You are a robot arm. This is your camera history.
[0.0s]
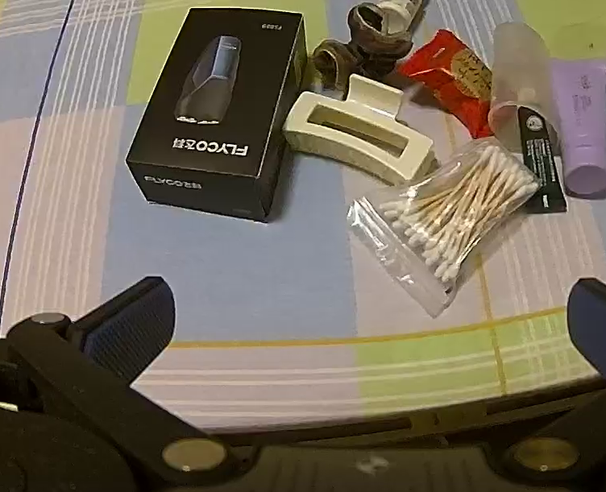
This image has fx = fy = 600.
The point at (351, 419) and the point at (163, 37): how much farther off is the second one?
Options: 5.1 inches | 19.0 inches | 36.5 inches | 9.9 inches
5.1 inches

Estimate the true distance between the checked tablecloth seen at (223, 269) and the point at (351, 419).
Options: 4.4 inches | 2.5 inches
4.4 inches

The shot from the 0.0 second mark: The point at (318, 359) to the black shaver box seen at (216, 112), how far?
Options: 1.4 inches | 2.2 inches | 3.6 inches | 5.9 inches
5.9 inches

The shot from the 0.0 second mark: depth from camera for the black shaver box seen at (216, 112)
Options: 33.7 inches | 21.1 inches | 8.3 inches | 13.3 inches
13.3 inches

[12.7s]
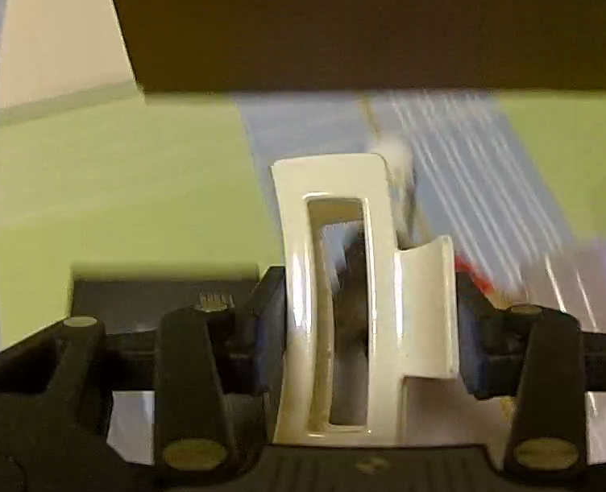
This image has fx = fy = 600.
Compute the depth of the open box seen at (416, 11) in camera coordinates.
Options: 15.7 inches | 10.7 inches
10.7 inches

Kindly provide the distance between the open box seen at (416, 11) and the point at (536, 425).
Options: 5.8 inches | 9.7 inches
9.7 inches

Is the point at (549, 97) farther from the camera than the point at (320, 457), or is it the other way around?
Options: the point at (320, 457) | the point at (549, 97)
the point at (549, 97)

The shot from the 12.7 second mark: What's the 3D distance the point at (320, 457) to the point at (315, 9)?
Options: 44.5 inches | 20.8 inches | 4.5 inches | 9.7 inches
9.7 inches

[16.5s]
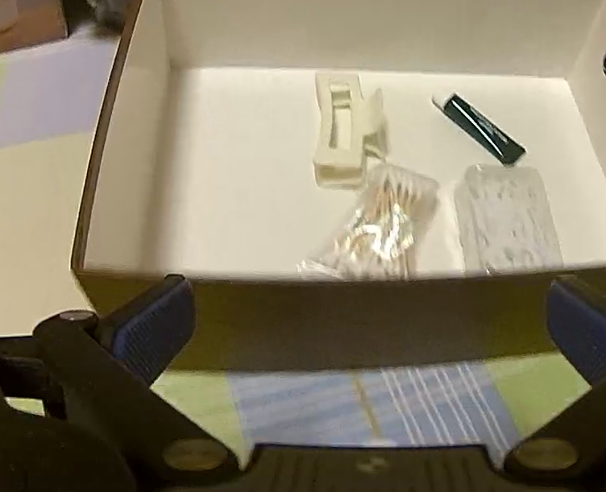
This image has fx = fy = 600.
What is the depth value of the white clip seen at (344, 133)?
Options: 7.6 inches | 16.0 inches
16.0 inches

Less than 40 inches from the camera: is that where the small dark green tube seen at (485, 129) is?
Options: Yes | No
Yes

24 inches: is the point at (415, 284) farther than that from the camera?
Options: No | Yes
No

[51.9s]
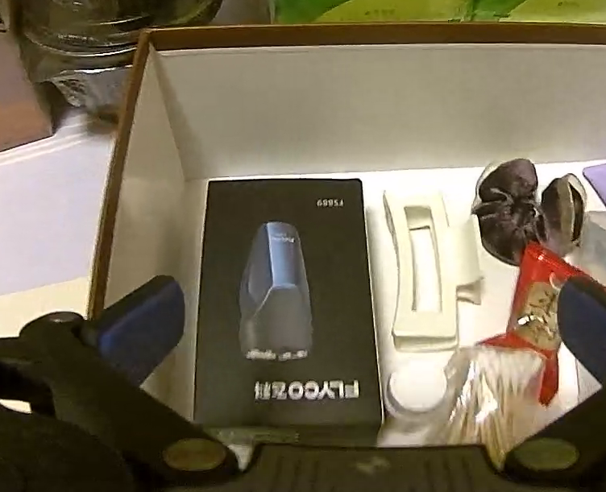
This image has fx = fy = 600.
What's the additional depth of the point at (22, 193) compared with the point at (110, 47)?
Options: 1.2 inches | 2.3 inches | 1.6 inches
2.3 inches

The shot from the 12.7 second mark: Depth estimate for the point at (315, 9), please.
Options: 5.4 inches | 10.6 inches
10.6 inches

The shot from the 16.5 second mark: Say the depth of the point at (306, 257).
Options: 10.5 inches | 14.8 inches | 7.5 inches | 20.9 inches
14.8 inches

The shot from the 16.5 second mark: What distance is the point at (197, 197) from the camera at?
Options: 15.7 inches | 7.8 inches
15.7 inches

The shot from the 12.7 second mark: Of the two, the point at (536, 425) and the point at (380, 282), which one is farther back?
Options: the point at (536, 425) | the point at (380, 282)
the point at (380, 282)

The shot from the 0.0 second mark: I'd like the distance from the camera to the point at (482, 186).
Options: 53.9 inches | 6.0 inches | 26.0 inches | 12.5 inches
12.5 inches

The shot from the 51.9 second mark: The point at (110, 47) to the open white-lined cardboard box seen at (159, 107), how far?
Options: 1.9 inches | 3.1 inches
1.9 inches

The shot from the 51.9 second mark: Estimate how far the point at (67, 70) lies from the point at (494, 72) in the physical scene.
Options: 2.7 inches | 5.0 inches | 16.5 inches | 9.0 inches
9.0 inches

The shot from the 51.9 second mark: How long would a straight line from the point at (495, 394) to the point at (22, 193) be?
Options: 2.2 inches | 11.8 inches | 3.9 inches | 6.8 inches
11.8 inches

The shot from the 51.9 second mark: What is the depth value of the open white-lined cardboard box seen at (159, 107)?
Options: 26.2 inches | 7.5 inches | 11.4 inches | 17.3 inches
11.4 inches

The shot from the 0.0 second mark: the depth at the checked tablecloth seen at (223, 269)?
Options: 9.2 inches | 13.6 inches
13.6 inches

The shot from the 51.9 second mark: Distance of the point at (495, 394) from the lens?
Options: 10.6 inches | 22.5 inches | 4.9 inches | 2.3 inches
10.6 inches

